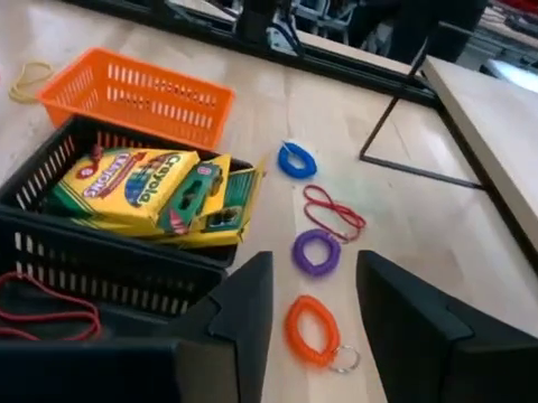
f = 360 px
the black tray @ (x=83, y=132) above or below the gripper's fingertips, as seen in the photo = Above
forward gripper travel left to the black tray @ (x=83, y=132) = 0.21 m
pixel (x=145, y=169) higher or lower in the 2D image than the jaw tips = Higher
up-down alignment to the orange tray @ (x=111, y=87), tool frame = Up 0.04 m
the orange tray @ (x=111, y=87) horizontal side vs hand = Left
